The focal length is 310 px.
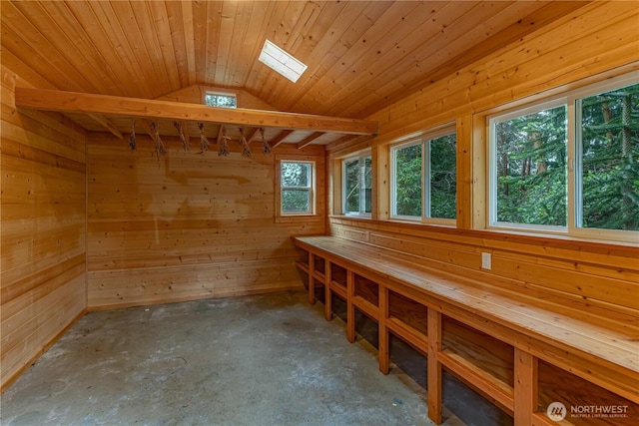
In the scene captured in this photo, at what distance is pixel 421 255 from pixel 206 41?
125 inches

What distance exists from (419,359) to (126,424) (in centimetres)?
234

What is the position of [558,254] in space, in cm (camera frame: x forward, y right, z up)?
(178, 137, -24)

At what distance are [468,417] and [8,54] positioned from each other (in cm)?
429

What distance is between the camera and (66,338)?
3352mm

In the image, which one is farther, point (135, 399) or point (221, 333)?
point (221, 333)

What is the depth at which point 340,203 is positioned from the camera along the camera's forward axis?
5.17m

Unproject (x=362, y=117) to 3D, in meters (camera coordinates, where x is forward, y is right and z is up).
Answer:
(3.99, 0.56, 1.23)

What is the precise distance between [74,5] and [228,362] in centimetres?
305

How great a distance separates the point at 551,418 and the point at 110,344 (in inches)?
146

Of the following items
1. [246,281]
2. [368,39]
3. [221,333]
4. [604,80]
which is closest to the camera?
[604,80]

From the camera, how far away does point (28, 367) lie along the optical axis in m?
2.74

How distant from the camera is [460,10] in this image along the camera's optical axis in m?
2.06

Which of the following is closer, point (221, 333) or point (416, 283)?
point (416, 283)

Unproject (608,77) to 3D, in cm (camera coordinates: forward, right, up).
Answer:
(164, 152, 71)

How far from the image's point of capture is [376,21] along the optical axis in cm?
243

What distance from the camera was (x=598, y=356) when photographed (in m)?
1.18

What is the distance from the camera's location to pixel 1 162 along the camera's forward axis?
95.3 inches

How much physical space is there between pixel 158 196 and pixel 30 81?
79.6 inches

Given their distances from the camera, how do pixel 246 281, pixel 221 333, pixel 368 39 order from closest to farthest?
pixel 368 39
pixel 221 333
pixel 246 281

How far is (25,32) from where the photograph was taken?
2277mm

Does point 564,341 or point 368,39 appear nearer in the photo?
point 564,341

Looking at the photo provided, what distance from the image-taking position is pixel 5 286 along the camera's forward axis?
8.09 ft
